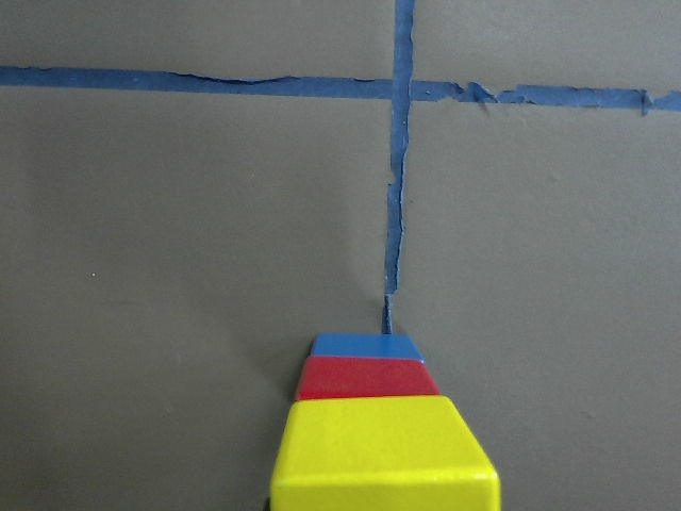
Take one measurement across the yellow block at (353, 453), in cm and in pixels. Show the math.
Actual span ~ 5.4 cm
Edges: (279, 453), (484, 453)
Span in pixels = 484 - 279 = 205 px
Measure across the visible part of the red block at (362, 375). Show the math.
Actual span ~ 4.9 cm
Edges: (300, 378), (428, 373)
Span in pixels = sqrt((428 - 300)**2 + (378 - 373)**2) = 128 px
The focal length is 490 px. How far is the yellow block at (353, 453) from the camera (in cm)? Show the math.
Depth = focal length * actual span / span in pixels = 490 * 5.4 / 205 = 12.9 cm
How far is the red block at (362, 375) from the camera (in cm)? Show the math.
Depth = focal length * actual span / span in pixels = 490 * 4.9 / 128 = 18.8 cm
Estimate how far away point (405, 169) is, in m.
0.253
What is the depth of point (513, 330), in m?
0.259
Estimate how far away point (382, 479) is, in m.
0.121
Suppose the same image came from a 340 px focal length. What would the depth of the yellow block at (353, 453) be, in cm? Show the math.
Depth = focal length * actual span / span in pixels = 340 * 5.4 / 205 = 9.0 cm
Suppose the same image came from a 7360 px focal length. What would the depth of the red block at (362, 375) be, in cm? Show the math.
Depth = focal length * actual span / span in pixels = 7360 * 4.9 / 128 = 281.8 cm
